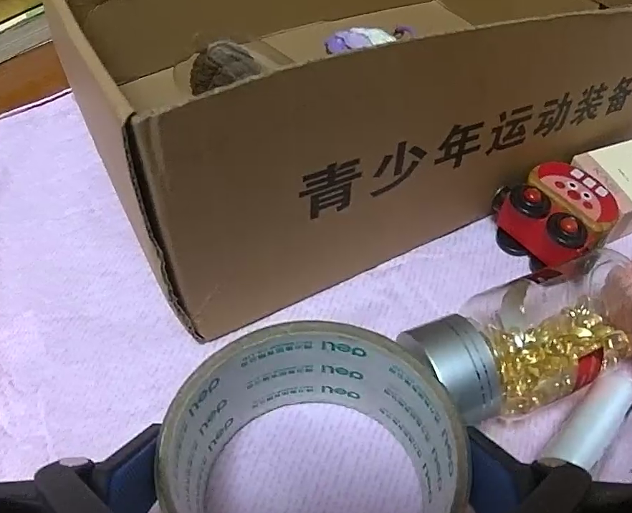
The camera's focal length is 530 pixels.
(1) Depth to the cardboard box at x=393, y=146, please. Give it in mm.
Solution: 177 mm.
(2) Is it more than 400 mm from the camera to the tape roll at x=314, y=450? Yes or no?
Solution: No.
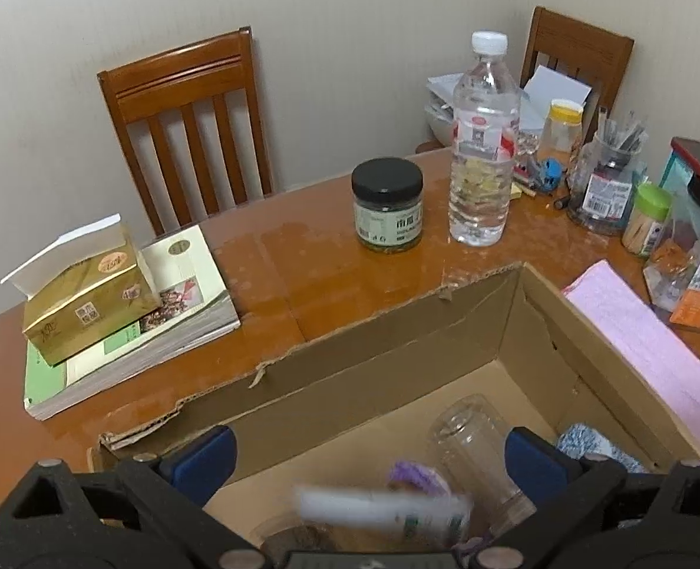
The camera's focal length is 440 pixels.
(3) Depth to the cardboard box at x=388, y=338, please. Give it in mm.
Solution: 268 mm.
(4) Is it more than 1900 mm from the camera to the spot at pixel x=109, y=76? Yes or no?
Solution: No.
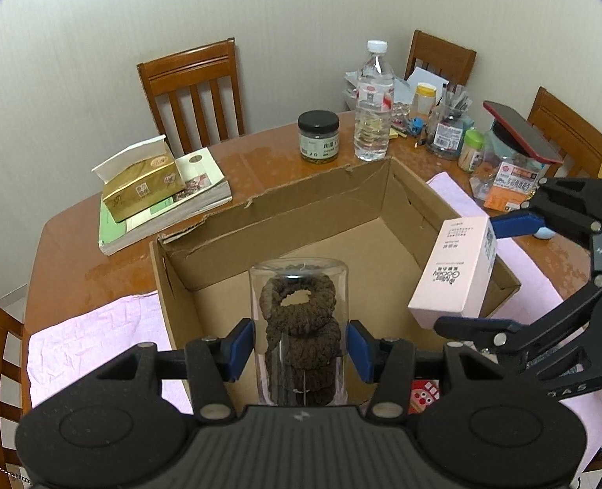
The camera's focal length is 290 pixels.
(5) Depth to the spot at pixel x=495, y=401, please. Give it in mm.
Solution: 51 mm.
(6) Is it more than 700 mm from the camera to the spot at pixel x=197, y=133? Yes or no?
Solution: Yes.
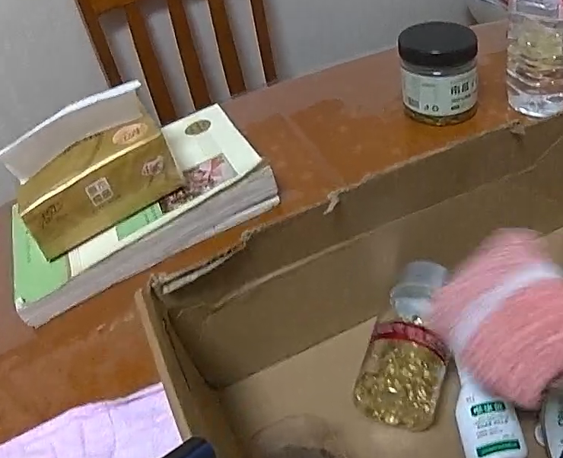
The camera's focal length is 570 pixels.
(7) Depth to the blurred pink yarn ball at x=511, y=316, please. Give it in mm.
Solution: 240 mm.
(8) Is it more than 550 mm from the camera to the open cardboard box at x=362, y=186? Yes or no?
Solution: No.
